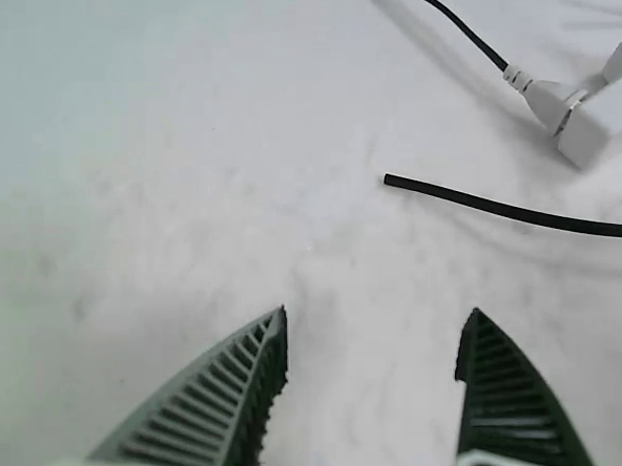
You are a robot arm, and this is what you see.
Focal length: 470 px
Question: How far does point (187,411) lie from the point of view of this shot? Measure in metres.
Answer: Approx. 0.092 m

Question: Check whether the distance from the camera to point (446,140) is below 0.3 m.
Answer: Yes

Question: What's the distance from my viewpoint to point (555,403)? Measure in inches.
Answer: Approx. 3.5 in

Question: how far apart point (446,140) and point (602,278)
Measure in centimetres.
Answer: Approx. 9.0 cm

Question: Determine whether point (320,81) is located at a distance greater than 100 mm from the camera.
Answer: Yes

